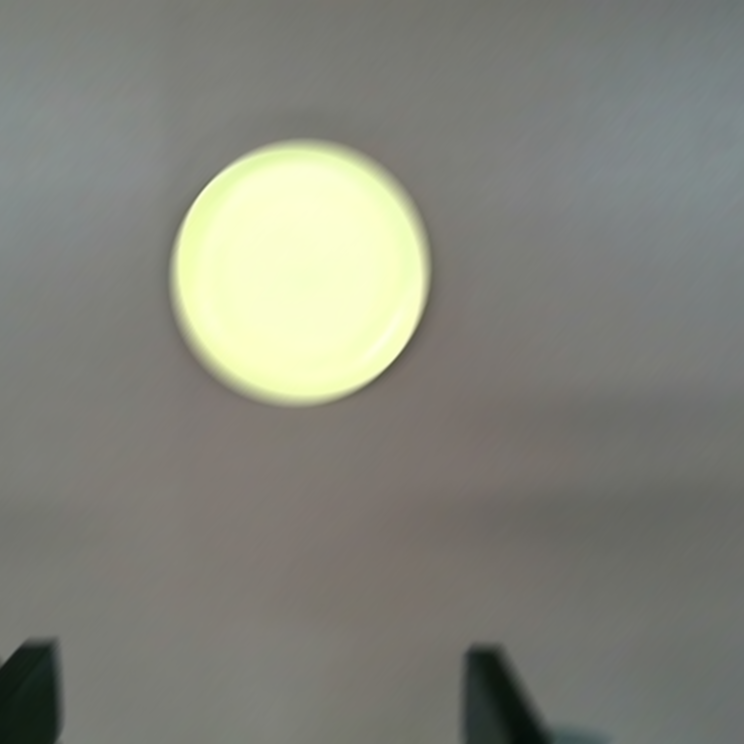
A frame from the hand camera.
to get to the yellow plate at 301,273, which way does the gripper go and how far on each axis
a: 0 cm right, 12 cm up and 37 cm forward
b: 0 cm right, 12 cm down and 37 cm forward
a: 0 cm right, 12 cm up and 37 cm forward
